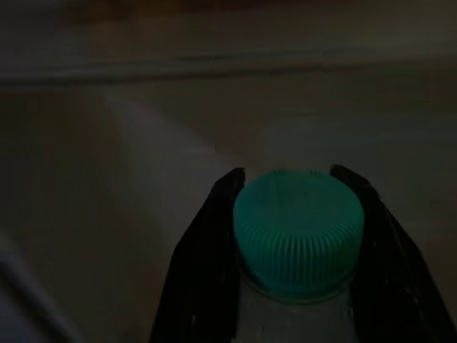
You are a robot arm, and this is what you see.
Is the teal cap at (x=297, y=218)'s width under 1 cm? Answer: nope
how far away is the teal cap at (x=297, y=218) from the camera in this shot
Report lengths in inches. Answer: 2.6 in or so.
